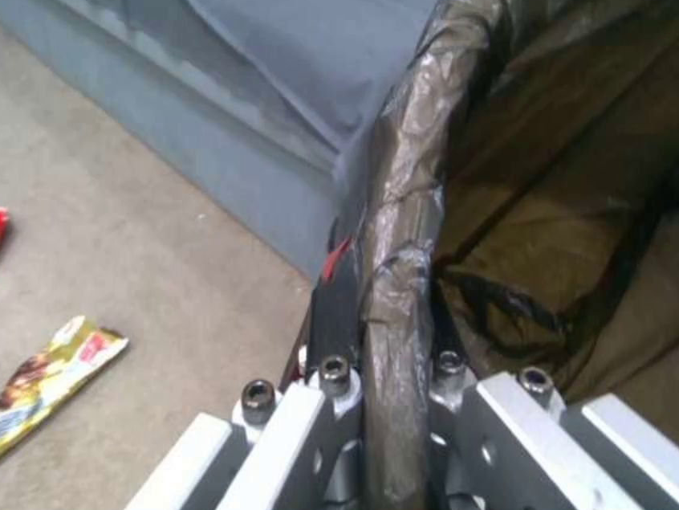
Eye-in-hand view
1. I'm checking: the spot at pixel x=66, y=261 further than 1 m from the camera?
no
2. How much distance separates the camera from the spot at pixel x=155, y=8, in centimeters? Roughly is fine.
Approximately 63 cm.
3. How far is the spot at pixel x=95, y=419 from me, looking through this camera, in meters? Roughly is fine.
Around 0.48 m.
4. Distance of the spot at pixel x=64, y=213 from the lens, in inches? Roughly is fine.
Roughly 27 in.
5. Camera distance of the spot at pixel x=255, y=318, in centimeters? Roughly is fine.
About 63 cm.
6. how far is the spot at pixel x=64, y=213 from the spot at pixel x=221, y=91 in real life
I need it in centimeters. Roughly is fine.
About 35 cm, straight-line.
